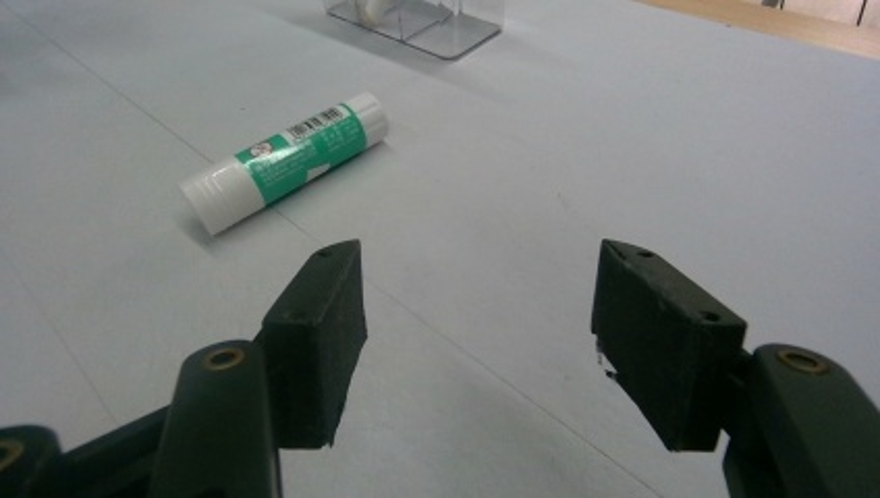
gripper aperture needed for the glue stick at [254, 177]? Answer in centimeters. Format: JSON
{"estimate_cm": 2.5}
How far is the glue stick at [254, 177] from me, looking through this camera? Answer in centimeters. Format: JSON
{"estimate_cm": 18.9}
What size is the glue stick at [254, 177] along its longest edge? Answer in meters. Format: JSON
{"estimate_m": 0.094}
